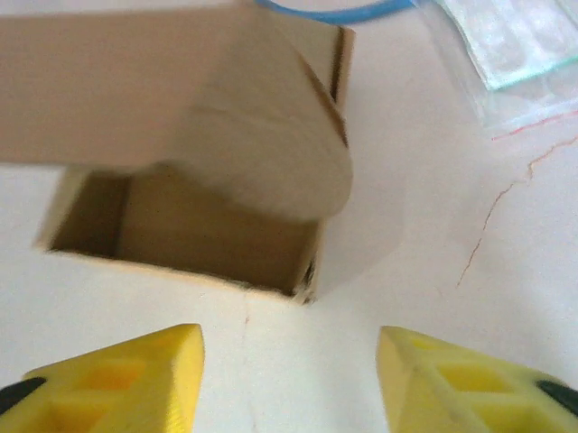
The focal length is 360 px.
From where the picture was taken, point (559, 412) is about six centimetres away.
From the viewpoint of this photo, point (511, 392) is six centimetres away.
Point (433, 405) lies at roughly six centimetres from the camera.
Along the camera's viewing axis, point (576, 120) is twenty-one centimetres out.
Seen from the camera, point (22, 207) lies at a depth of twenty-seven centimetres.
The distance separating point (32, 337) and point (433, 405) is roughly twenty-six centimetres.
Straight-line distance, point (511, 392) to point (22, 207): thirty-two centimetres.
